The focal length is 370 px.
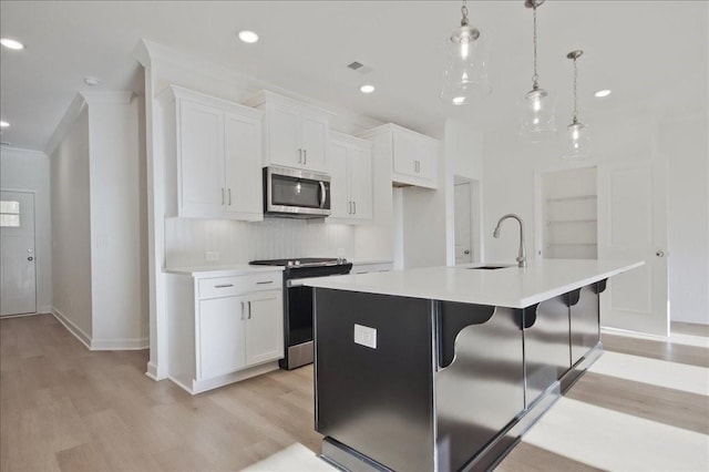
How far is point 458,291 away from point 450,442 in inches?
28.8

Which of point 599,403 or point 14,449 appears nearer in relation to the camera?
point 14,449

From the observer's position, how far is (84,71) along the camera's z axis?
3393 mm

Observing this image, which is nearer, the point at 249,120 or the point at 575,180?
the point at 249,120

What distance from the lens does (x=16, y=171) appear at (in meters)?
5.87

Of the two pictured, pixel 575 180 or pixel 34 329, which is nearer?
pixel 34 329

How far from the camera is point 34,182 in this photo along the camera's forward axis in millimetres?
6031

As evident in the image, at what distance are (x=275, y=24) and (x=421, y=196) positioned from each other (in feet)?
10.1

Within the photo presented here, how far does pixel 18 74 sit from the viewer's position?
11.2 feet

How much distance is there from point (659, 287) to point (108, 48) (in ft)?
20.0

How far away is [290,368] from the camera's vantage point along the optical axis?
126 inches

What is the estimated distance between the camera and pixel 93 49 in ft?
9.84

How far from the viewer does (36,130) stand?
16.5 ft

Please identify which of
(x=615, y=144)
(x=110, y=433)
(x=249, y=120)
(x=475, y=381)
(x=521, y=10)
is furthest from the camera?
(x=615, y=144)

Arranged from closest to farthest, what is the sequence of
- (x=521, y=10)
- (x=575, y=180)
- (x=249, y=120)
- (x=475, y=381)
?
(x=475, y=381) < (x=521, y=10) < (x=249, y=120) < (x=575, y=180)

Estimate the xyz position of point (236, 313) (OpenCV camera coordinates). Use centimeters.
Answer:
(-92, 60, 289)

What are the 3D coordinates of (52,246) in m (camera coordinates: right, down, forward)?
(-4.97, 0.17, 6.09)

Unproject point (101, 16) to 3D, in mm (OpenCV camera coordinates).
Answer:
(-1758, -1527, 2564)

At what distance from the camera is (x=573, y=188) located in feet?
19.7

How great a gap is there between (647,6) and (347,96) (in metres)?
2.64

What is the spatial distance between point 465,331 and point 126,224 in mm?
3852

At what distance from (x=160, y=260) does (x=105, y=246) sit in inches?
53.7

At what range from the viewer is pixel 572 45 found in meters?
3.06
